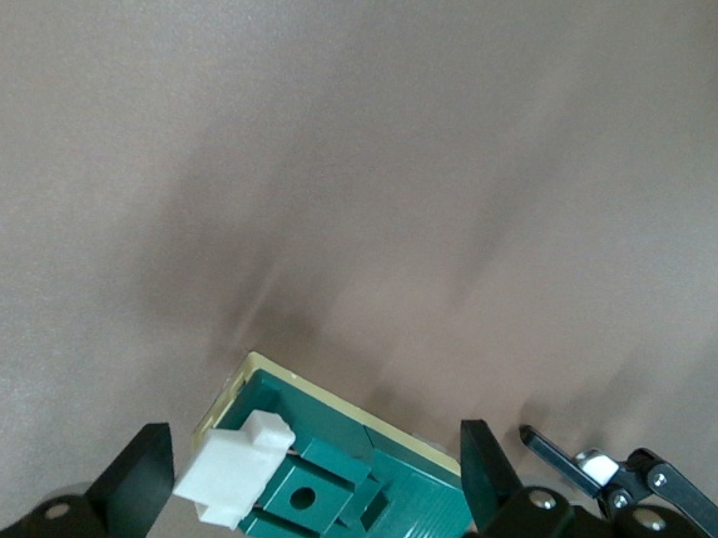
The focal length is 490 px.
**In this wrist-cam shot, is the white lever on the left or the right side of the fingers?**
left

**Which horizontal and vertical shift centers the end effector on the load switch?**
0.2 centimeters right and 1.7 centimeters down

**Looking through the gripper camera, what's the vertical distance between the gripper's aim line and the white lever?**
0.9 centimeters down

